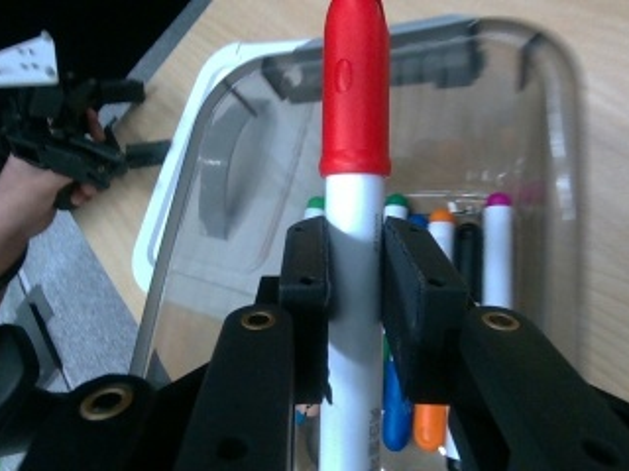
> So is the red-capped marker at pixel 352,148 further from the camera than 2.7 in, would you say? True or false?
True.
> Can you tell me which is farther away, the spot at 405,53 or the spot at 113,420?
The spot at 405,53.
> Report the depth value at the spot at 618,59.
10.1 in.
> What is the distance between the spot at 529,362 and the red-capped marker at pixel 352,148, measured point to point?
2.2 in.
> what depth is the spot at 618,199 at
9.3 in.
> Depth of the spot at 529,362 from the viewer?
2.4 in.
> how far away is the spot at 561,195 from the camera in this shot
5.2 in.
> Give the depth of the spot at 99,156 relative to the camera.
14.5 in.
